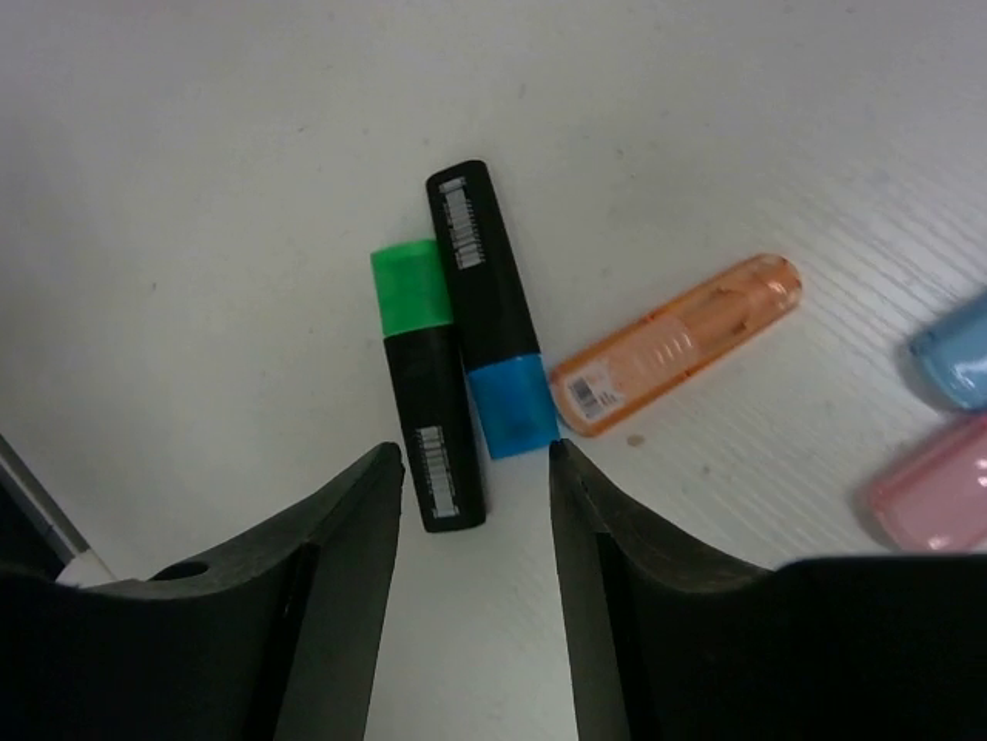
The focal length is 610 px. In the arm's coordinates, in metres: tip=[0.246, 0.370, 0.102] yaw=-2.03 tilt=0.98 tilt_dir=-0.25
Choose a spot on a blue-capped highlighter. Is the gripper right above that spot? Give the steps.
Blue-capped highlighter: pixel (498, 343)
Going straight down, the gripper lands at: (532, 444)
Error right in the picture: about -0.010 m
Error up in the picture: about 0.034 m
Picture right, in the arm's axes = (cos(yaw), sin(yaw)) = (cos(-2.03), sin(-2.03)) = (-0.443, -0.896)
Picture up, in the arm's axes = (-sin(yaw), cos(yaw)) = (0.896, -0.443)
Move = error right * picture right + error up * picture up = -0.010 * (-0.443, -0.896) + 0.034 * (0.896, -0.443) = (0.035, -0.006) m
Target = tip + move = (0.246, 0.370) + (0.035, -0.006) = (0.281, 0.364) m
Distance to move = sqrt(0.035^2 + (-0.006)^2) = 0.036 m
Lined up (within 0.02 m)? 0.036 >= 0.02, so no
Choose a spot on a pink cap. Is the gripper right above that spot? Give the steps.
Pink cap: pixel (930, 505)
Going straight down, the gripper lands at: (532, 444)
Error right in the picture: about 0.115 m
Error up in the picture: about -0.018 m
Picture right, in the arm's axes = (cos(yaw), sin(yaw)) = (cos(-2.03), sin(-2.03)) = (-0.443, -0.896)
Picture up, in the arm's axes = (-sin(yaw), cos(yaw)) = (0.896, -0.443)
Move = error right * picture right + error up * picture up = 0.115 * (-0.443, -0.896) + (-0.018) * (0.896, -0.443) = (-0.067, -0.095) m
Target = tip + move = (0.246, 0.370) + (-0.067, -0.095) = (0.179, 0.275) m
Distance to move = sqrt((-0.067)^2 + (-0.095)^2) = 0.116 m
Lined up (within 0.02 m)? 0.116 >= 0.02, so no
